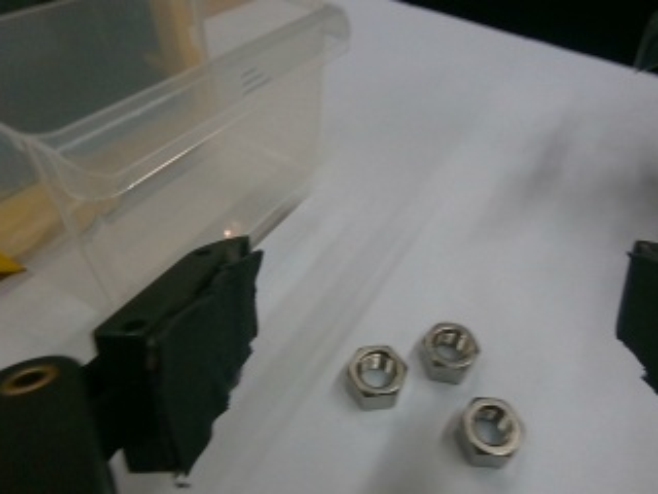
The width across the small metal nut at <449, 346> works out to 22 millimetres.
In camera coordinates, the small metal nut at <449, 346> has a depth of 186 millimetres.
